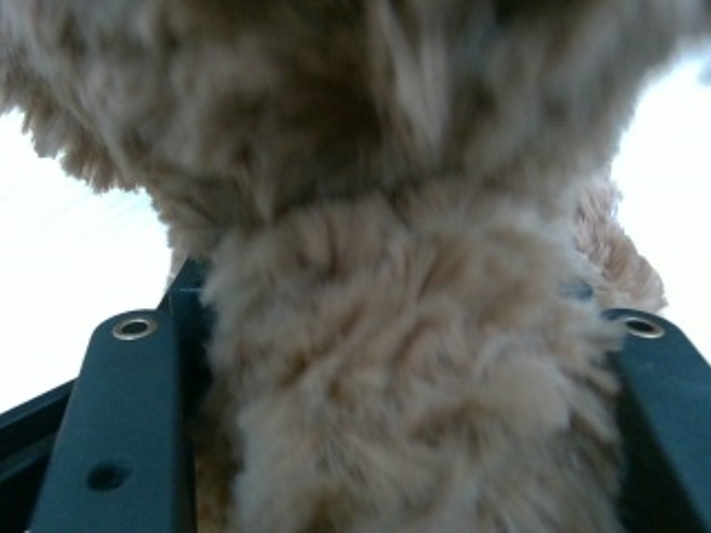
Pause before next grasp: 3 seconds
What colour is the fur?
Light brown
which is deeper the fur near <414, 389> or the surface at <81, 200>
The surface at <81, 200>.
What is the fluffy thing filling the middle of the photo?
A furry plush toy
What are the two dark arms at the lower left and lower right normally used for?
Gripping objects
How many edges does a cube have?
A cube has 12 edges.
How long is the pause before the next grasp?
The pause before the next grasp is 3 seconds.
